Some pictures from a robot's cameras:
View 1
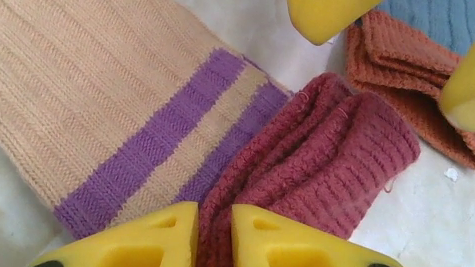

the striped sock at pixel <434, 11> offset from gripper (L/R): right by 11.4cm
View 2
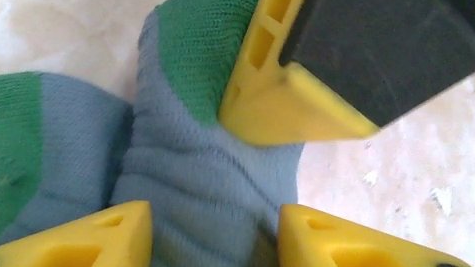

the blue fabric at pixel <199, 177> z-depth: 9.4cm
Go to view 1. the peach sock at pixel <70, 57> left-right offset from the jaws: left by 4.4cm
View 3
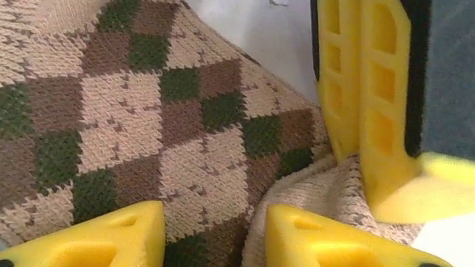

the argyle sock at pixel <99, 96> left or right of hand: left
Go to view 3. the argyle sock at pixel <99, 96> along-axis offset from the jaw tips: 1.9cm
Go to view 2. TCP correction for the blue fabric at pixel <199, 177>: left by 0.4cm, up by 0.9cm
